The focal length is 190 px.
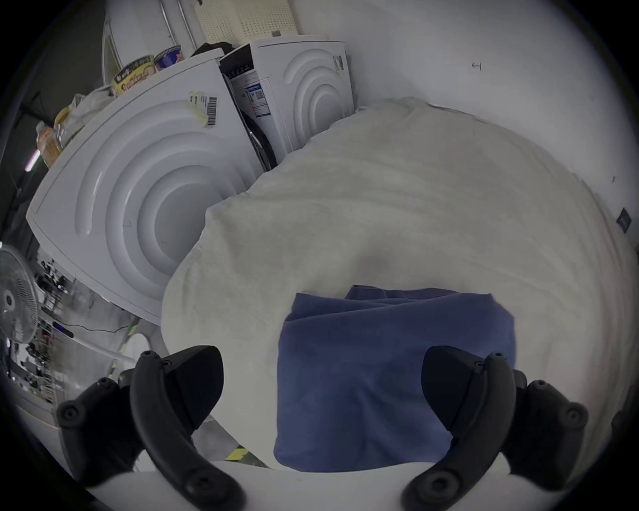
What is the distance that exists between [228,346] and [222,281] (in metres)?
0.094

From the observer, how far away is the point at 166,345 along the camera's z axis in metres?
0.251

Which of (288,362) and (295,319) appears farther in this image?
(295,319)

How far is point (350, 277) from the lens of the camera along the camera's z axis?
8.60 inches

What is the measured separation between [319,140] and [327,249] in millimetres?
334

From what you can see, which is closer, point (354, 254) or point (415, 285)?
point (415, 285)

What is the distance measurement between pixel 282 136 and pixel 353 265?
1.677 feet

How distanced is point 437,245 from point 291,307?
7.76 inches

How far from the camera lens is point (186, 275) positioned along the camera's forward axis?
10.82 inches

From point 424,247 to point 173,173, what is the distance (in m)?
0.494

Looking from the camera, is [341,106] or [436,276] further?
[341,106]

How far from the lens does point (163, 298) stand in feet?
0.884

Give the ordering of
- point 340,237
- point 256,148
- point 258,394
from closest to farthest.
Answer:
point 258,394 → point 340,237 → point 256,148

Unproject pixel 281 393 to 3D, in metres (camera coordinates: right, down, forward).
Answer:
(-0.039, 0.138, 0.155)

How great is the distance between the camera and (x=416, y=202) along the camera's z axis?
25.7 centimetres

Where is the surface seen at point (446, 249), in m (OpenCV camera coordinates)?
(0.162, -0.008, 0.209)

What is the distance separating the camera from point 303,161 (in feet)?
1.246

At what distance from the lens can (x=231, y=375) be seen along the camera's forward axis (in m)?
0.184

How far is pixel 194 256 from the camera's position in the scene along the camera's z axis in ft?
0.960

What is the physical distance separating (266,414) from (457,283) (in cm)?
26.2

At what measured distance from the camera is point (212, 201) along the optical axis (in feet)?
1.396

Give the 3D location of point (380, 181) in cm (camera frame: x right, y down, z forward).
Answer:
(10.3, -12.5, 29.4)

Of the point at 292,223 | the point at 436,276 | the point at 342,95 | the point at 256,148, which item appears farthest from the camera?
the point at 342,95
